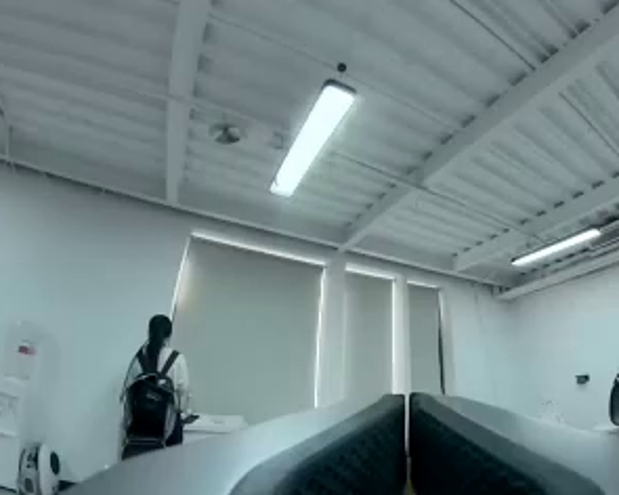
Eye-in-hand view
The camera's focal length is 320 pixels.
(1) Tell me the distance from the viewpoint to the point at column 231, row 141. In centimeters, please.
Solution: 222.2
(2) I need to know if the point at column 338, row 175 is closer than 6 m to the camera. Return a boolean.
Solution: true
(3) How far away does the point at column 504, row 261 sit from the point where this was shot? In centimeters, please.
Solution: 438.2
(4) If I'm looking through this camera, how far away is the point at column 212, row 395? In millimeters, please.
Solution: 3317
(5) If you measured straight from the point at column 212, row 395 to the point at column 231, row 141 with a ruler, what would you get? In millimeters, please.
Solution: 2571
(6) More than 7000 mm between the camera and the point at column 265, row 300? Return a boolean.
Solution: false
